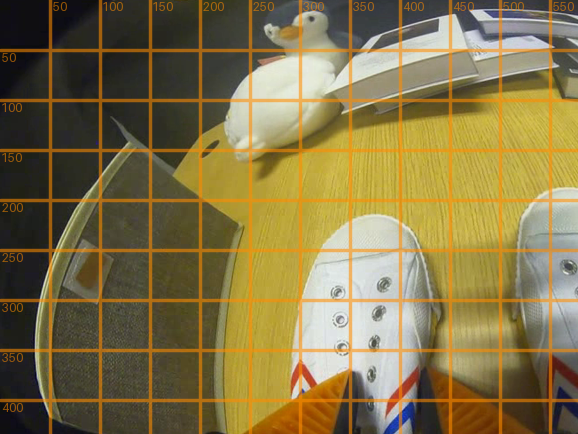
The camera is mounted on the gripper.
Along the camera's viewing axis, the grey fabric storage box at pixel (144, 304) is 0.21 meters out.
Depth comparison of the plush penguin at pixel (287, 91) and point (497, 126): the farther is the plush penguin at pixel (287, 91).
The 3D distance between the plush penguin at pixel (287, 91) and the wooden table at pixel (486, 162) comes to 0.25 meters.
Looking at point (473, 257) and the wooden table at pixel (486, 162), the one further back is the wooden table at pixel (486, 162).
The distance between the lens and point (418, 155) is 0.25 meters.
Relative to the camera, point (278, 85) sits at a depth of 0.34 meters.
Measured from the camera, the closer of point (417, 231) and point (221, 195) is point (417, 231).
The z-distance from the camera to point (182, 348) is 0.22 meters.
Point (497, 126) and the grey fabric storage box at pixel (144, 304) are 0.36 meters apart.
